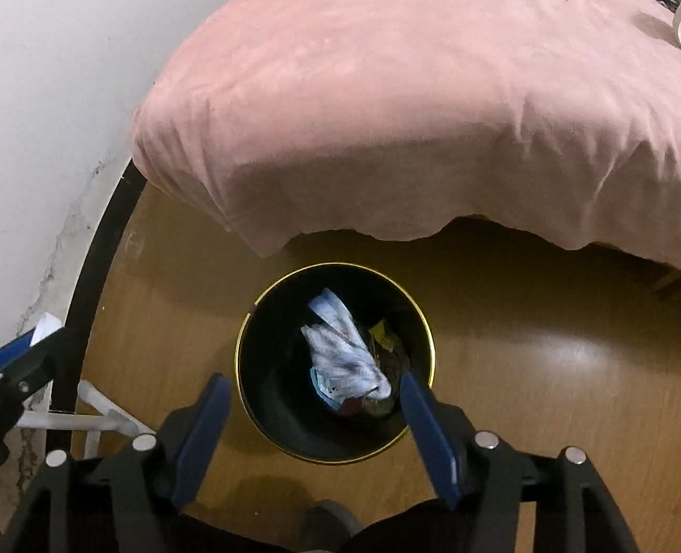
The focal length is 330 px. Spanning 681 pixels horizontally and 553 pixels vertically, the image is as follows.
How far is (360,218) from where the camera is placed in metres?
0.39

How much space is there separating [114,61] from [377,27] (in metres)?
0.95

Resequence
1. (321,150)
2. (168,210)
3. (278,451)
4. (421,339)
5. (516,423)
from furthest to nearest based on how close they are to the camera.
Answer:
(168,210) > (278,451) > (516,423) > (421,339) > (321,150)

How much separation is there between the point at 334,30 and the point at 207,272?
1.974 ft

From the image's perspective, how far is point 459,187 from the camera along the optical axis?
313 millimetres

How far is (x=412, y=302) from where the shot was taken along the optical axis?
0.35 meters

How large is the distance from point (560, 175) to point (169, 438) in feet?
1.13

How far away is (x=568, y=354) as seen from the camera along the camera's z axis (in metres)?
0.50

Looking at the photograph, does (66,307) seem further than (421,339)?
Yes

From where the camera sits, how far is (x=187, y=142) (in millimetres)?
338

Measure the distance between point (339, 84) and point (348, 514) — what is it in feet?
2.12

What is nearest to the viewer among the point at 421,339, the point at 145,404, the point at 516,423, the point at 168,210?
the point at 421,339

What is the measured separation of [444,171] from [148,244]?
849 millimetres

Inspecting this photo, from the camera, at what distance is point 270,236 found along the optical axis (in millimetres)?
445

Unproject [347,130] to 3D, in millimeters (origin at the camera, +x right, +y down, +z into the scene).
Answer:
(8, -130, 268)

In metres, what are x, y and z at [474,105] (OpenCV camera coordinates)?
(0.113, -0.144, 0.226)

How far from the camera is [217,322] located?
681 millimetres

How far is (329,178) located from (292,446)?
0.996ft

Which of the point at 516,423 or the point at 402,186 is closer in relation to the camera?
the point at 402,186

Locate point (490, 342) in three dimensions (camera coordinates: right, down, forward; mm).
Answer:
(279, 116, 542)

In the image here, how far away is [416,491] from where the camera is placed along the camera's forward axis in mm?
480

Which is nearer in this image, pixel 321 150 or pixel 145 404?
pixel 321 150

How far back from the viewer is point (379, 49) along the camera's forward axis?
27.9 centimetres
